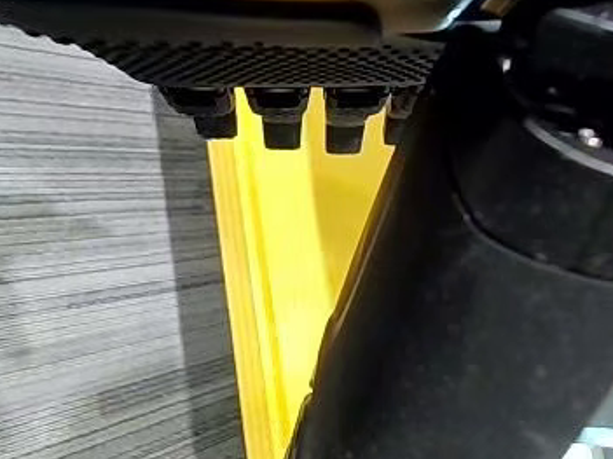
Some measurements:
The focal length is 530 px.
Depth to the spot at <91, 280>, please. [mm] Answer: 612 millimetres
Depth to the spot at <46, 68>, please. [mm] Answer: 596 millimetres
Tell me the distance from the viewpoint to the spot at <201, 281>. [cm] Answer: 69.9 centimetres
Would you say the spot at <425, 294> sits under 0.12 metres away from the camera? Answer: yes
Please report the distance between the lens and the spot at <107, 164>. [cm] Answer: 63.3 centimetres
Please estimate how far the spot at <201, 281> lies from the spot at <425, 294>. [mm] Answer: 656 millimetres
